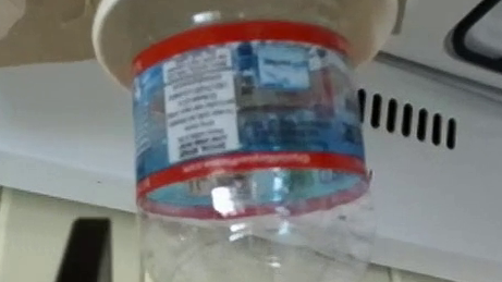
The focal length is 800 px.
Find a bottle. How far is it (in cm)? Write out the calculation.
Pixel: (256, 218)
Opposite edges: (138, 184), (367, 180)
Span in the image = √((367 - 138)² + (184 - 180)²) = 229 px
Real span ≈ 5.9 cm
Distance from the camera = focal length · real span / span in the image = 800 · 5.9 / 229 = 20.6 cm
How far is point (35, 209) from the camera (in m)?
0.437
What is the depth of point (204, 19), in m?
0.205
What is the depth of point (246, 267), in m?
0.196
